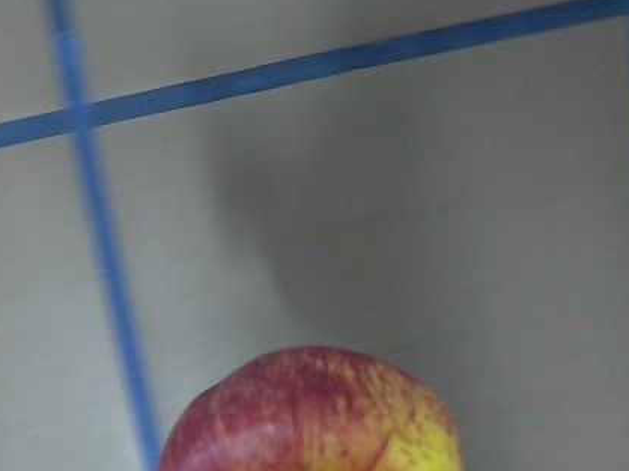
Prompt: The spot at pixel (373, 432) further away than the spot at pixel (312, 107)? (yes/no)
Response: No

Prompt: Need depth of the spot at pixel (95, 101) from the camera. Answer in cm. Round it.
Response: 29 cm

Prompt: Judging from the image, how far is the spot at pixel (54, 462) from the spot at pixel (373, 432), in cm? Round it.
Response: 23 cm

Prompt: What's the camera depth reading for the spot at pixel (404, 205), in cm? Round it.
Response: 31 cm

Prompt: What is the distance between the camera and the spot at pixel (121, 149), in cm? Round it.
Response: 29 cm

